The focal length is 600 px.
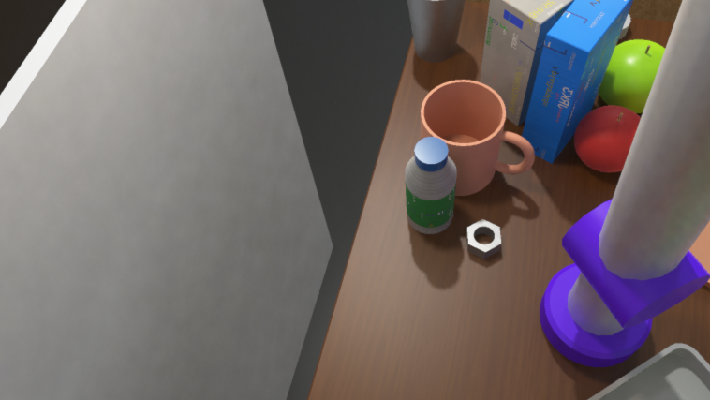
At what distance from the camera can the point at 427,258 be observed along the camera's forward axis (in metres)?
0.622

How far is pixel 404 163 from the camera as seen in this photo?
2.239ft

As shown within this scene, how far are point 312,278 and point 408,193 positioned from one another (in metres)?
0.949

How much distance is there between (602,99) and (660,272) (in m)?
0.325

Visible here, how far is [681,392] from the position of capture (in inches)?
20.97

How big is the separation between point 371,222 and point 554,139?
20.9 cm

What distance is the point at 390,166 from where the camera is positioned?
68.2 centimetres

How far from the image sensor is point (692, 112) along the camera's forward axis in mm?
257

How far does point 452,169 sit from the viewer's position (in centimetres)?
56.5

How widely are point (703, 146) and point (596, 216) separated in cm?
18.1

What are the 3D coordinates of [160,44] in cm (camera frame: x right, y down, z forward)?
(-21.7, -17.4, 66.6)

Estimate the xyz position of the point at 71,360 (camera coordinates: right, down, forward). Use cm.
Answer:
(-29.1, 16.4, 61.2)

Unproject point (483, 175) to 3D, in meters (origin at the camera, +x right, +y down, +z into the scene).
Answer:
(0.134, -0.025, 0.631)

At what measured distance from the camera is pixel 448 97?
0.632m

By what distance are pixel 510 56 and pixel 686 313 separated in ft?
0.977

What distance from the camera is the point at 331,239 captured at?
65.71 inches

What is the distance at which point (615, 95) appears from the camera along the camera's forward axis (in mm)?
650

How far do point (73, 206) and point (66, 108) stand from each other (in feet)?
0.316
